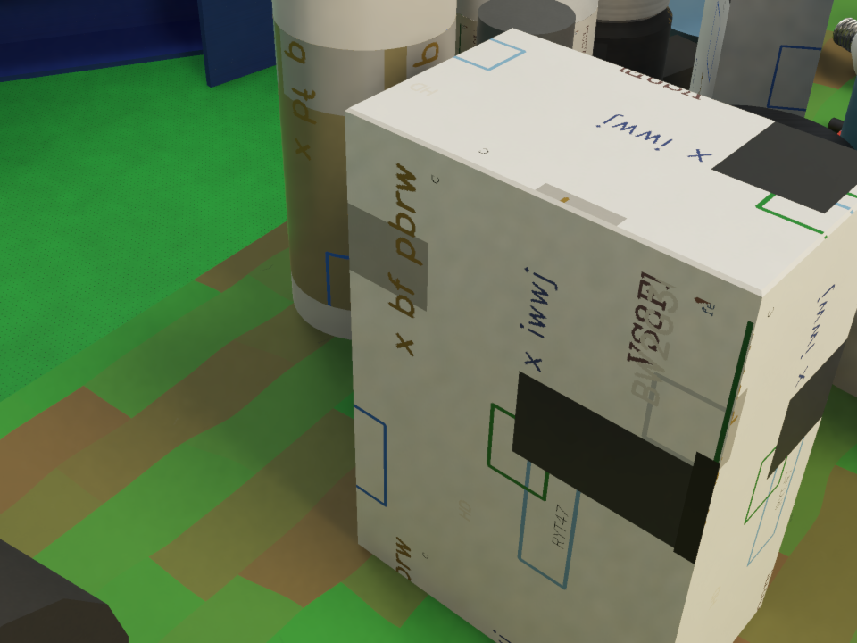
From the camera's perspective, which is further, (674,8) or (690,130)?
(674,8)

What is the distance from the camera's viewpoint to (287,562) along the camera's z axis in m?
0.362

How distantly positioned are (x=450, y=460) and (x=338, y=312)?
0.488 ft

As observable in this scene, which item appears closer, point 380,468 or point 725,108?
point 725,108

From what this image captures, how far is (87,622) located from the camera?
8.35 inches

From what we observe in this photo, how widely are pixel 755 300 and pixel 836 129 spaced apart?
1.391 ft

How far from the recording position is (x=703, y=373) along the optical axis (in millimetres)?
233

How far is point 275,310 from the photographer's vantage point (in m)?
0.467

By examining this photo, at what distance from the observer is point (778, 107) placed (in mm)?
472

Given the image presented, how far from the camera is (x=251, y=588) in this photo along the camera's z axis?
1.160 feet

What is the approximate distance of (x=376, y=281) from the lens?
0.294 meters

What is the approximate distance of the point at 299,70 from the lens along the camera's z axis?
388 mm

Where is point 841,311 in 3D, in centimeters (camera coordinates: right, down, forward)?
(9.9, -0.2, 26.8)

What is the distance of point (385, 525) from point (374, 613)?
0.027m

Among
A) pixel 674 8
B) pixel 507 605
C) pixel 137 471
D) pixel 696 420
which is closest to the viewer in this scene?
pixel 696 420

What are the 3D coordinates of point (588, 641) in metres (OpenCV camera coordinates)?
(0.044, 0.088, 0.306)

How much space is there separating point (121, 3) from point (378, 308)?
217.8 cm
